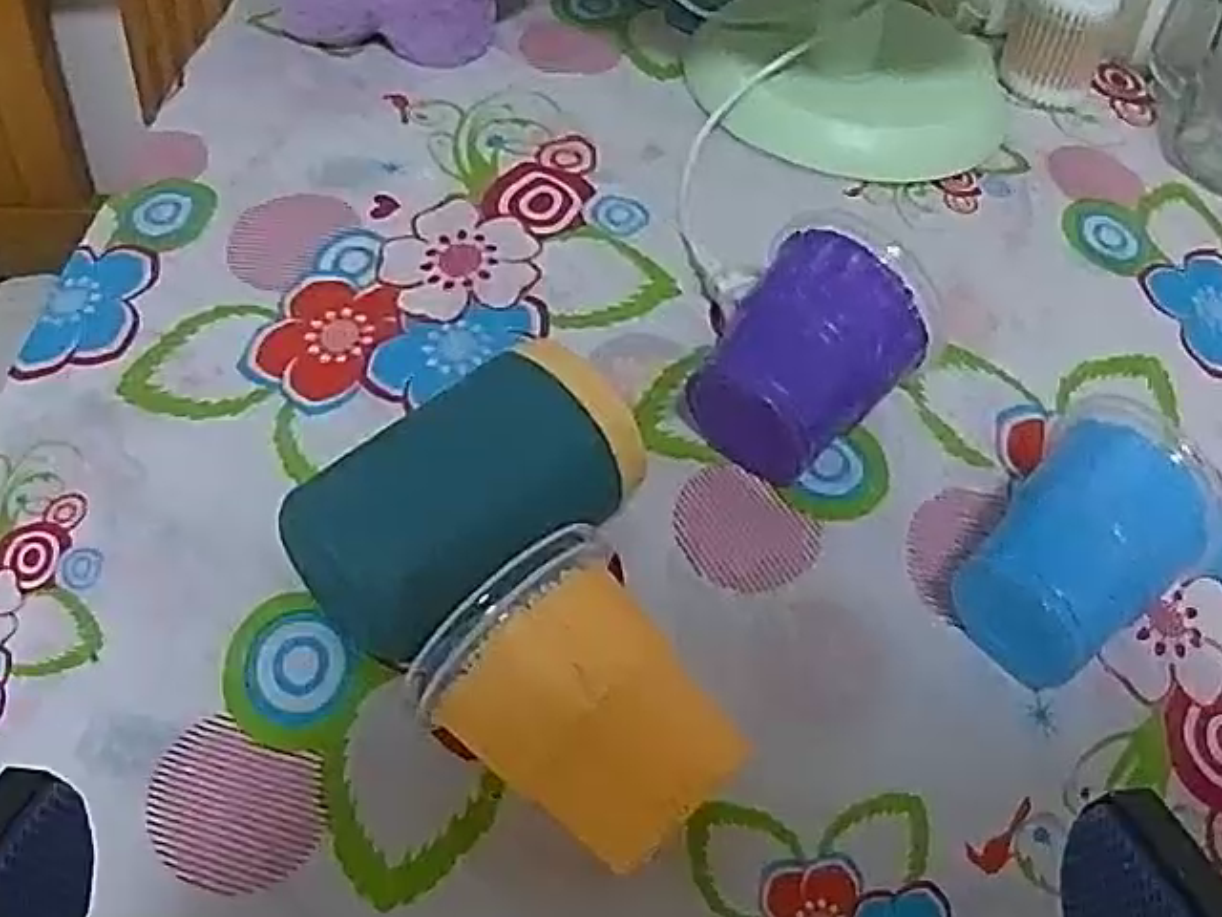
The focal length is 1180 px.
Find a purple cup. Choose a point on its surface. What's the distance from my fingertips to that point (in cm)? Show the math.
Where the fingertips would meet: at (565, 746), depth ≈ 13.1 cm
Purple cup: at (827, 329), depth ≈ 39.6 cm
Ahead = object depth − fingertip depth = 39.6 − 13.1 = 26.5 cm
Right of the fingertips ≈ 9.0 cm
Down from the fingertips ≈ -7.3 cm
Distance = √(ahead² + right² + down²) = √(26.5² + 9.0² + (-7.3)²) = 28.9 cm
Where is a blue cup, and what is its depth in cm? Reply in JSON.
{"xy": [1125, 511], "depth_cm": 34.5}
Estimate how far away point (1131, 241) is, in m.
0.530
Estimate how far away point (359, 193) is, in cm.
52.5
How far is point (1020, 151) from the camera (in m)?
0.574
